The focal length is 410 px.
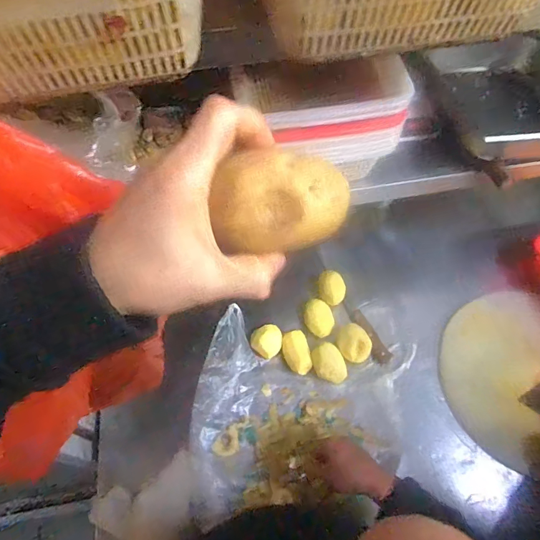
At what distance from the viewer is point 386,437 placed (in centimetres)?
72.2

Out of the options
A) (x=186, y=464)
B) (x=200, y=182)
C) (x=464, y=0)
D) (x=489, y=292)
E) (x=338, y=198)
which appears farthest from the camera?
(x=489, y=292)

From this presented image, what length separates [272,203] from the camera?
0.727 ft

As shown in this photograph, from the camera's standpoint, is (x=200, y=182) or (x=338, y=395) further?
(x=338, y=395)

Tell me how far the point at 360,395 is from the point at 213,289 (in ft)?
2.036

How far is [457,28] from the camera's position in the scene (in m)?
0.378

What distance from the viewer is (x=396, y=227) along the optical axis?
977mm

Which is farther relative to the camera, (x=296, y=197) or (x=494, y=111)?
(x=494, y=111)

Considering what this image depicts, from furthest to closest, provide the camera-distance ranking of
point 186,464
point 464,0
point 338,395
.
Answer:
point 338,395, point 186,464, point 464,0

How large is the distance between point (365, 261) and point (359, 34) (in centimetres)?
64.9

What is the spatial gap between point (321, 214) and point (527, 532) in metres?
0.756

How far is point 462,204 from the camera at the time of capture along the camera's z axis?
94.8 centimetres

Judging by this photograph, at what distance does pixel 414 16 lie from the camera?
35.6cm

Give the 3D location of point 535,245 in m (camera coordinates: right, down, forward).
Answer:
(0.565, -0.052, 0.878)

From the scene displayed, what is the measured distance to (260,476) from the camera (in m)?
0.700

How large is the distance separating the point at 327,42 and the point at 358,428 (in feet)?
2.054

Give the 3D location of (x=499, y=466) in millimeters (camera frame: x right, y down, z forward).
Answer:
(409, 350, 736)

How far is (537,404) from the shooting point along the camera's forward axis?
30.46 inches

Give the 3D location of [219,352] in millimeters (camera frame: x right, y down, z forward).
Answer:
(-98, 159, 796)

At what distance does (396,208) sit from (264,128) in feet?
2.663

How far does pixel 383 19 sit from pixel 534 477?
0.783 metres

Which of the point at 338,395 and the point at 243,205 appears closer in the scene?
the point at 243,205

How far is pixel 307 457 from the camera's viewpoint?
61.4 centimetres
